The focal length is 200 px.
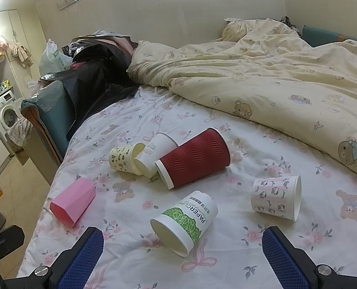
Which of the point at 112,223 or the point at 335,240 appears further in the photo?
the point at 112,223

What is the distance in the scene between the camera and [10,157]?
6.568ft

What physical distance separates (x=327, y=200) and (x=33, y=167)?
2.109m

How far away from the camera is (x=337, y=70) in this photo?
0.522 metres

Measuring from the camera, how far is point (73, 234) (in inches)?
12.47

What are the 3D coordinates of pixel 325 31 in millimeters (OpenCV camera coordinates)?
(939, -795, 911)

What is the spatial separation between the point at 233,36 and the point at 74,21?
1272 mm

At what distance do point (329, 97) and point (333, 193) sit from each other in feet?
0.964

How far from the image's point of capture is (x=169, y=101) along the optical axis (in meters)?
0.721

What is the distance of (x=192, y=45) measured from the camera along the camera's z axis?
1231mm

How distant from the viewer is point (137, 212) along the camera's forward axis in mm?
341

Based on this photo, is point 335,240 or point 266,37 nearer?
point 335,240

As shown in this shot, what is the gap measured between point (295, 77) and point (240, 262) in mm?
618

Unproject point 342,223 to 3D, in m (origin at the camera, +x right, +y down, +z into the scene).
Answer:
(0.255, 0.111, 0.218)

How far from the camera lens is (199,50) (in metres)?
1.176

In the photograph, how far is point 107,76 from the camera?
3.421 feet

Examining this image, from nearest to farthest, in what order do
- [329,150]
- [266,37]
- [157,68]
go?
1. [329,150]
2. [157,68]
3. [266,37]
